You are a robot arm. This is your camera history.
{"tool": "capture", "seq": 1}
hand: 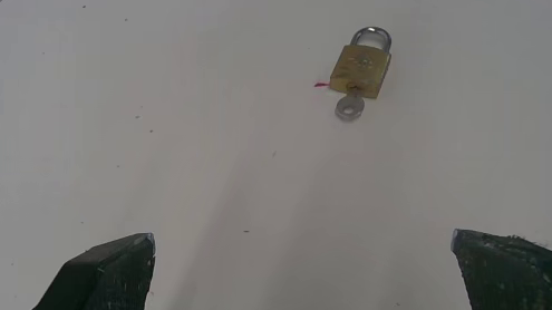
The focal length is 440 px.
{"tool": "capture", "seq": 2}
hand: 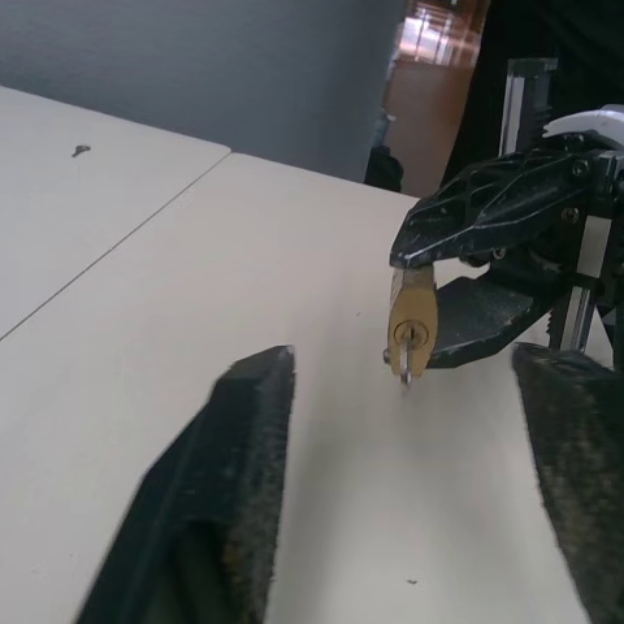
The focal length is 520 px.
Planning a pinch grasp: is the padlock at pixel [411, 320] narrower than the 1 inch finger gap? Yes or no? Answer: yes
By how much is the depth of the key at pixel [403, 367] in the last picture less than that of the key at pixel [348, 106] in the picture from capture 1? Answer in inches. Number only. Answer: 3.6
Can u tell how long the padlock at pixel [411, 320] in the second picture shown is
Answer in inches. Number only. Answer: 1.0
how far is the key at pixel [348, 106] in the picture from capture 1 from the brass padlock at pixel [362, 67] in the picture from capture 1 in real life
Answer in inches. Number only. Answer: 0.8
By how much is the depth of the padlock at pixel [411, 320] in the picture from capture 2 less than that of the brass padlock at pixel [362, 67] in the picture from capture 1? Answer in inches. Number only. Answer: 3.8
